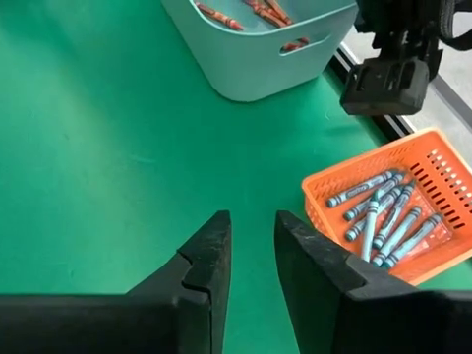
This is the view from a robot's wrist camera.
Question: Compared with the left side of the image, does the right side show more or less of the blue crayon at <433, 221>?
Answer: More.

Question: Starting at the middle of the photo, does the path to the orange basket at <450, 193> head away from or towards the right border?
Answer: Towards.

